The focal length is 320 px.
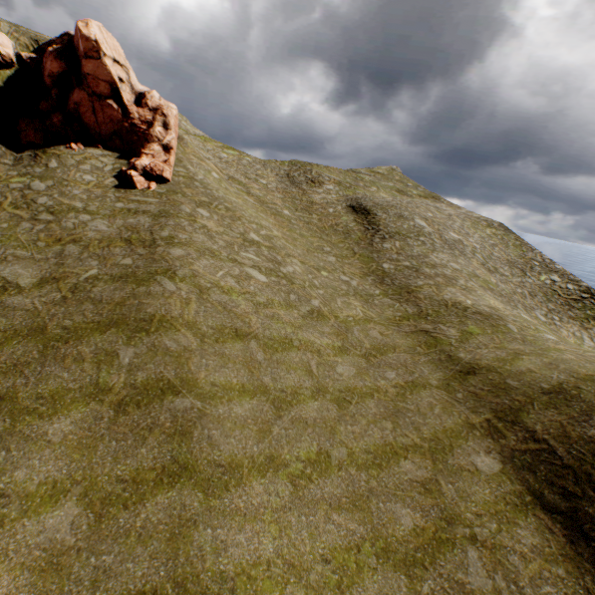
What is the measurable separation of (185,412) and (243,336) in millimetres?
4858

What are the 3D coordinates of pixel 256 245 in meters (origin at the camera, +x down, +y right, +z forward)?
(-3.78, -2.97, 23.04)

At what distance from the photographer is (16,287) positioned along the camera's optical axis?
572 inches

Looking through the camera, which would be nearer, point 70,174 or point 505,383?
point 505,383

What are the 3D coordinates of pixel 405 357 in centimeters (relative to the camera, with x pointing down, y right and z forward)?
(350, 632, 1887)

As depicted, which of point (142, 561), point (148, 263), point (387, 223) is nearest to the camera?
point (142, 561)

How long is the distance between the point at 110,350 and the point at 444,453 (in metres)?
14.5

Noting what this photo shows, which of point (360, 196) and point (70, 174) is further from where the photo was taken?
point (360, 196)

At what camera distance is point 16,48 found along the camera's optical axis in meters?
24.4

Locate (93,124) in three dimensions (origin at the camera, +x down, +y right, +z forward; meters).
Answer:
(-13.26, -15.61, 23.98)

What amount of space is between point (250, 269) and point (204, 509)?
13.5 m

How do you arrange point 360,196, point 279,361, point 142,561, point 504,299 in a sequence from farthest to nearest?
point 360,196 > point 504,299 > point 279,361 > point 142,561

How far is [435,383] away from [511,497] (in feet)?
19.1

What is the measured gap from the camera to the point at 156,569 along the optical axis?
854cm

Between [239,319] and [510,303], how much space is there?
1054 inches

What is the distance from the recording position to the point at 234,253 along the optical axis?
68.5ft

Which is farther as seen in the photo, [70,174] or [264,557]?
[70,174]

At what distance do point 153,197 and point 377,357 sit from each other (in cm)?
1812

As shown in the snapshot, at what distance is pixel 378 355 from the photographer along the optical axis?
18.6 meters

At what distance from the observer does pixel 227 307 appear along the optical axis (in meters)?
16.8

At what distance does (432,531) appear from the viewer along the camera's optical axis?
36.6ft

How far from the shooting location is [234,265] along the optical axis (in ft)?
65.3

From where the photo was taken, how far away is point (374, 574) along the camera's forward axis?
989cm
